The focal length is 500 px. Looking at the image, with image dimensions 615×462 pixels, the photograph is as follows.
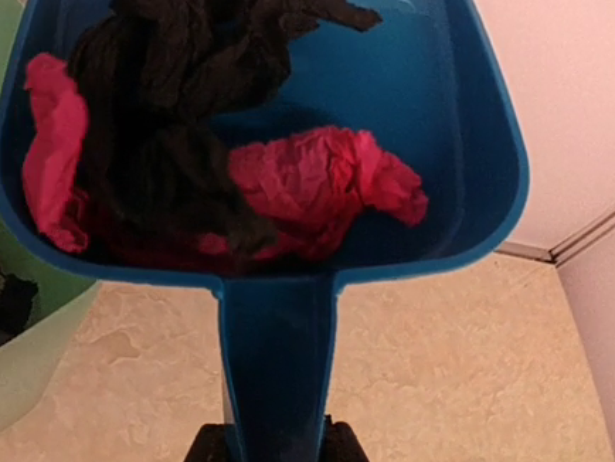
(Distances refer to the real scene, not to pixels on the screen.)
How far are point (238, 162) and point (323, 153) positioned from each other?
0.75 inches

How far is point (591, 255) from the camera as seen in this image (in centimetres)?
88.2

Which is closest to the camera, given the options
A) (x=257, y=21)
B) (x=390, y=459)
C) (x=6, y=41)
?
(x=257, y=21)

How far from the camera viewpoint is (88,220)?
0.10 meters

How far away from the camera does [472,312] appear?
67.7 cm

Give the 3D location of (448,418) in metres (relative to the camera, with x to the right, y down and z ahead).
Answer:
(0.169, 0.223, 0.552)

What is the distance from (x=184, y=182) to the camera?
101mm

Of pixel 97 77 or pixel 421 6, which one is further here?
pixel 421 6

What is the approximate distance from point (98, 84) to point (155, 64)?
0.01 m

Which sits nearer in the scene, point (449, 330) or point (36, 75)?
point (36, 75)

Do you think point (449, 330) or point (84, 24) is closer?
point (84, 24)

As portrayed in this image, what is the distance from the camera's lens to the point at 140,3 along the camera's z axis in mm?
95

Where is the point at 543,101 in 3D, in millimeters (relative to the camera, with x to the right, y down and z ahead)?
(291, -153, 553)

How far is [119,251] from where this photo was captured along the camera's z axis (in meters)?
0.10

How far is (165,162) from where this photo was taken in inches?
4.00

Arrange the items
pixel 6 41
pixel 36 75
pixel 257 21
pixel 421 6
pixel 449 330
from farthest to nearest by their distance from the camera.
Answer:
pixel 449 330
pixel 6 41
pixel 421 6
pixel 257 21
pixel 36 75

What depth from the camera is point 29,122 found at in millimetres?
94

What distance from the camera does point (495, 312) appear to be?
0.70m

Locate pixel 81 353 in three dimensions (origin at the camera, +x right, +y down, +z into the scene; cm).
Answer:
(-18.8, 10.6, 38.4)

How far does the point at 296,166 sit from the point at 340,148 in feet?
0.04

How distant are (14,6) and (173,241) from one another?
197 millimetres

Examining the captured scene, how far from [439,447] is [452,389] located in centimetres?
8.1
